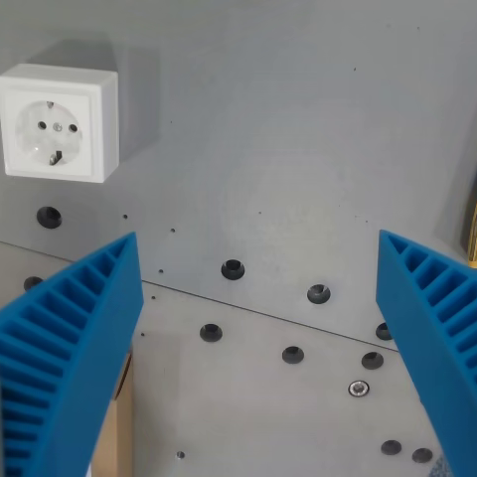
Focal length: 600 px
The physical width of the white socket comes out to 7.0 cm.
